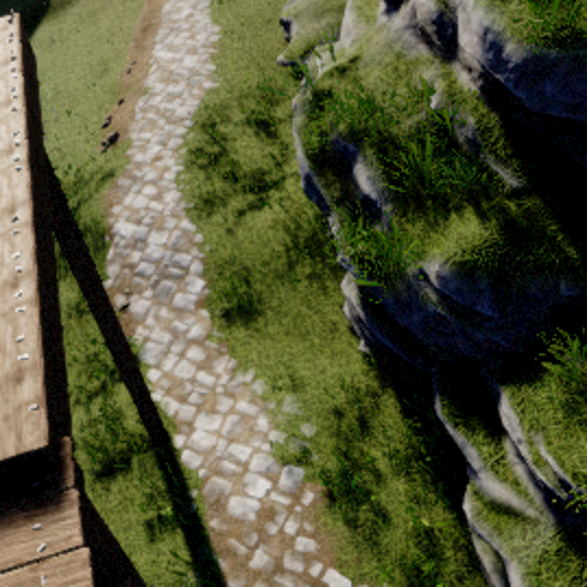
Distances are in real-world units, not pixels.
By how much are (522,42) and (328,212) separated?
3.25m

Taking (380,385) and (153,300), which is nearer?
(380,385)

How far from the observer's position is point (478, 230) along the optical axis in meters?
7.39

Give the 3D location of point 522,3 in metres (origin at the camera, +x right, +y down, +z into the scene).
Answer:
(2.22, -2.89, 6.95)

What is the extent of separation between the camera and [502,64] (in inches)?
273

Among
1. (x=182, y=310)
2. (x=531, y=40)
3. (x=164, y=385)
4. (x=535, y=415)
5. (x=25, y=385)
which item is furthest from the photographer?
(x=182, y=310)

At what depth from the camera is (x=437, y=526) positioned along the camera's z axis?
870 cm

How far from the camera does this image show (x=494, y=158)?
25.4 ft

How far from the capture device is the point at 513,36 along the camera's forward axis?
22.4 ft

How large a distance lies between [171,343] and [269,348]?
5.56 ft

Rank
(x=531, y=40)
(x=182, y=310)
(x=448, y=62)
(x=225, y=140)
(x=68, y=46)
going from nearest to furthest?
1. (x=531, y=40)
2. (x=448, y=62)
3. (x=182, y=310)
4. (x=225, y=140)
5. (x=68, y=46)

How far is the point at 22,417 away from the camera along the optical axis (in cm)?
351

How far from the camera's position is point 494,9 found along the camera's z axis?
713 centimetres

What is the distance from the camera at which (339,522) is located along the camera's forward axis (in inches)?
351

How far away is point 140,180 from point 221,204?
1.99 metres

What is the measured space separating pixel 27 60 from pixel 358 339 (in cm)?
614

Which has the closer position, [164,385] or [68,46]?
[164,385]

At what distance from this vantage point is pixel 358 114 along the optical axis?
9030 mm

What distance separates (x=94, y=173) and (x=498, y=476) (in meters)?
10.5

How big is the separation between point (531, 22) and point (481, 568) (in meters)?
5.77

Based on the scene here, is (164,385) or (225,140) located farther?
(225,140)

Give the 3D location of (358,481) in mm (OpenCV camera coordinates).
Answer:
(775, 2329, 9235)

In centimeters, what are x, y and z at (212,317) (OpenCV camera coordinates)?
(-139, 36, 1162)
